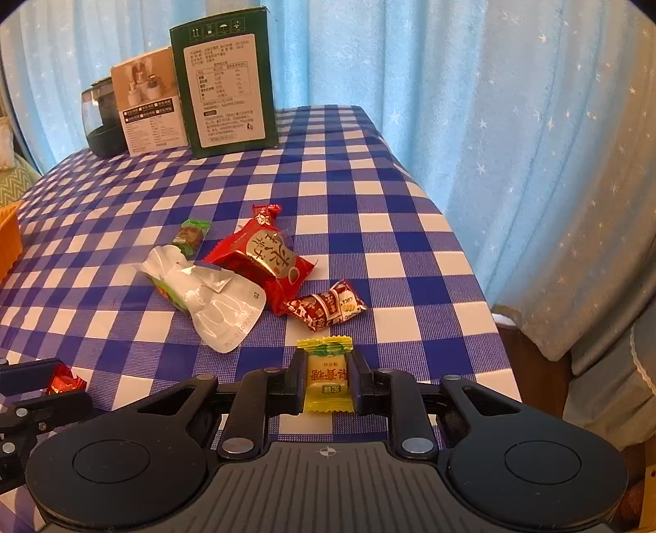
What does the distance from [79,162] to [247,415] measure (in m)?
0.767

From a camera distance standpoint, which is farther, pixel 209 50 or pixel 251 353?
pixel 209 50

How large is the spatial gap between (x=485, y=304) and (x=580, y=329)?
97.8cm

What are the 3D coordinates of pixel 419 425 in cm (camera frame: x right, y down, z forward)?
(2.1, 3.3, 6.4)

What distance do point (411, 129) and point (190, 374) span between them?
2.271ft

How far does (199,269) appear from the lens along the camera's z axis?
0.196 m

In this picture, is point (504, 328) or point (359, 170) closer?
point (359, 170)

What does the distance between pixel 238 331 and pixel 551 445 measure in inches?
6.96

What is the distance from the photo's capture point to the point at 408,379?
88 millimetres

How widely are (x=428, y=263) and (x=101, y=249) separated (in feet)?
1.048

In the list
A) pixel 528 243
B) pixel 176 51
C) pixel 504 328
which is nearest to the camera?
pixel 176 51

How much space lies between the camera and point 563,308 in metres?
0.838

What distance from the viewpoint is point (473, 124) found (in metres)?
0.562

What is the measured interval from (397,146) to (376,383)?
705 millimetres

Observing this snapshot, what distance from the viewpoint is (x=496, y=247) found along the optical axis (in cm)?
73.8

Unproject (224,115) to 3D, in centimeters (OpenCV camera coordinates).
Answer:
(-13.7, -22.4, 35.0)

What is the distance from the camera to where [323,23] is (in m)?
0.452

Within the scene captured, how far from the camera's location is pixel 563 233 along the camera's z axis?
2.373ft

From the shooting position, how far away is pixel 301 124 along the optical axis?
470mm

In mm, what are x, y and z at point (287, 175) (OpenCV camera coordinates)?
(-46, -122, 329)

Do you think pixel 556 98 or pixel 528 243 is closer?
pixel 556 98

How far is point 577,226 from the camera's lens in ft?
2.253

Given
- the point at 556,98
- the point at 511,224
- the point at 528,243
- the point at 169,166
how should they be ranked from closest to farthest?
the point at 169,166 < the point at 556,98 < the point at 511,224 < the point at 528,243
